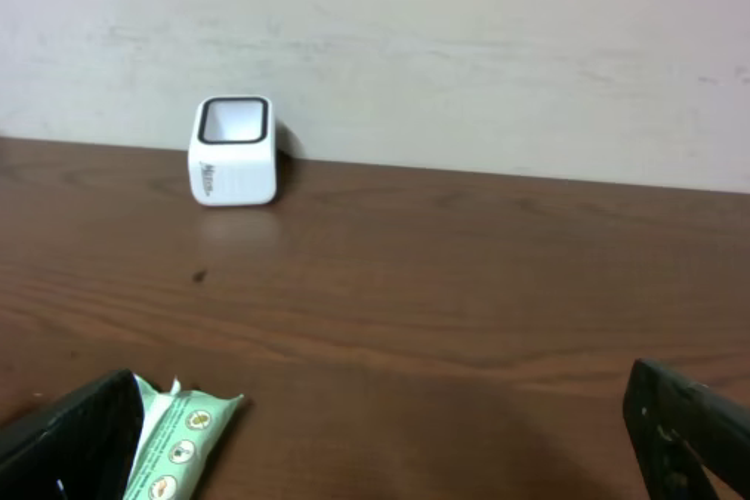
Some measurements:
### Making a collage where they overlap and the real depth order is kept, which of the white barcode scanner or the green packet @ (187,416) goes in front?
The green packet

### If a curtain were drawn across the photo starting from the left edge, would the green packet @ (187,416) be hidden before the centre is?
Yes

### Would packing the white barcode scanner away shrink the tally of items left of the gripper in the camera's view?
Yes

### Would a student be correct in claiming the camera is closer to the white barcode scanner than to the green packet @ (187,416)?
No

